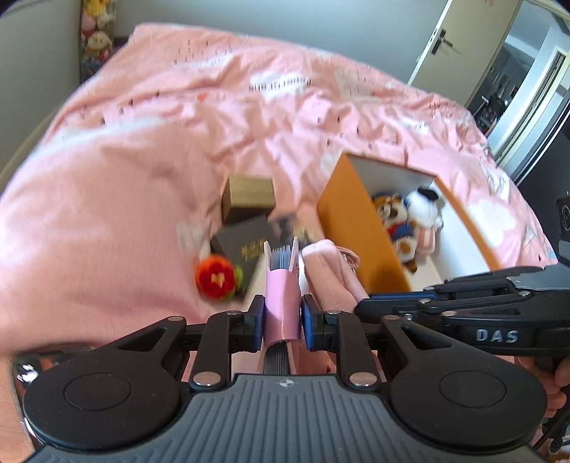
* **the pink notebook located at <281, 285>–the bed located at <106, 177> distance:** 18.4 cm
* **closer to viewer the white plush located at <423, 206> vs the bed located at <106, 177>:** the bed
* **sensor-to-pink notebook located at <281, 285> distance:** 13.7 cm
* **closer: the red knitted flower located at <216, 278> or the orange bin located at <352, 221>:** the red knitted flower
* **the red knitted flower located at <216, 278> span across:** 4.8 cm
